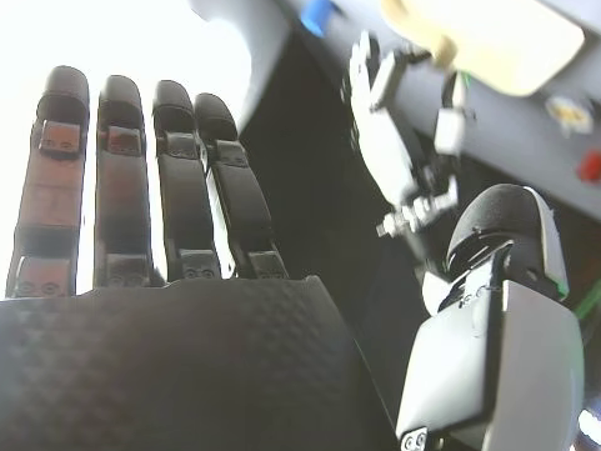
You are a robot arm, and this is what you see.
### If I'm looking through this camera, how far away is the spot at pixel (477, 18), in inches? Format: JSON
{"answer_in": 15.8}

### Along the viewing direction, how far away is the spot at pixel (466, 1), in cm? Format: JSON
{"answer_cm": 38.7}

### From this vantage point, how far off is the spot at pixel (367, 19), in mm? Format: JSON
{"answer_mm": 519}

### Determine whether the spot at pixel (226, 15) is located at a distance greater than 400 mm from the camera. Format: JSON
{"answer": true}

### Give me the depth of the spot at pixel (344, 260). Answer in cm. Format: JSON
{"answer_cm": 83.8}

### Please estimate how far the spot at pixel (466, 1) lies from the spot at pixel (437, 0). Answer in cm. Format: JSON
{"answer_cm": 3.1}

